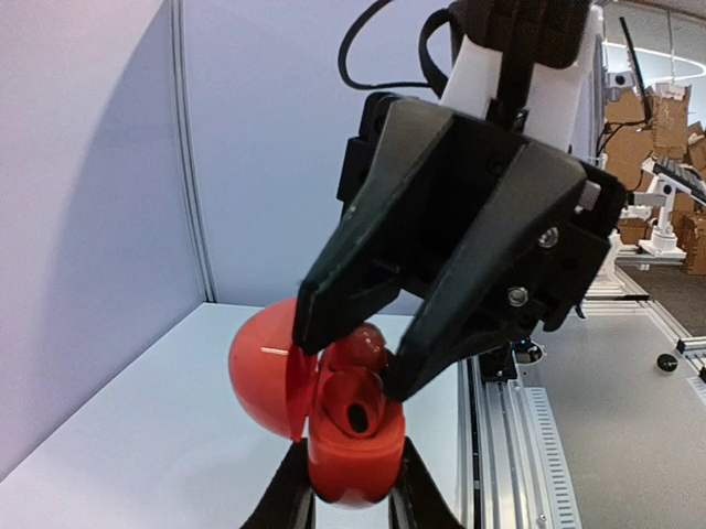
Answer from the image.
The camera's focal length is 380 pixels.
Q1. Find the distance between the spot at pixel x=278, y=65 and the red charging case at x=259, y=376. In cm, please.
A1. 90.7

